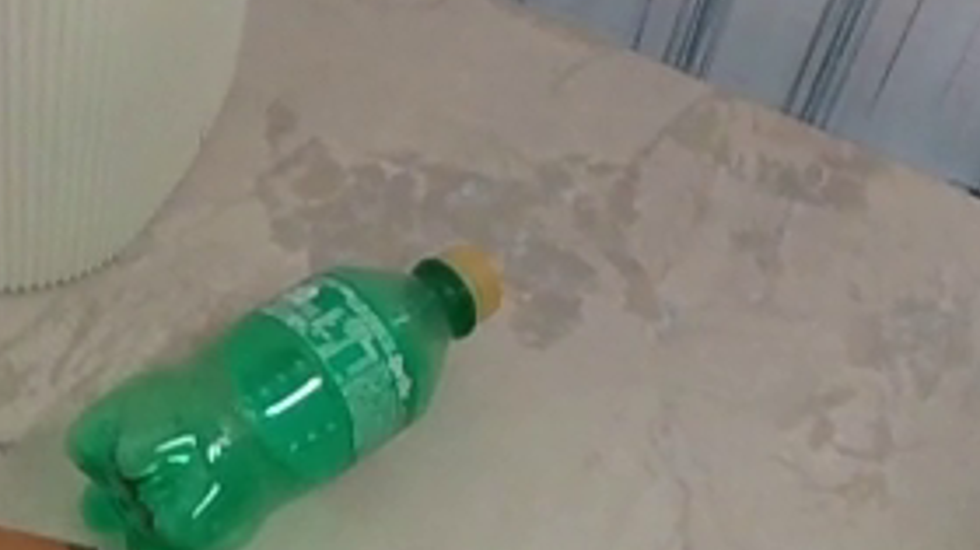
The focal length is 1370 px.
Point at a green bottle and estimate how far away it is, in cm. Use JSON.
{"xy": [204, 446], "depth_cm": 40.2}
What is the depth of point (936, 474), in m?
0.54
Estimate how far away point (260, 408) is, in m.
0.41
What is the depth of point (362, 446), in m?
0.44
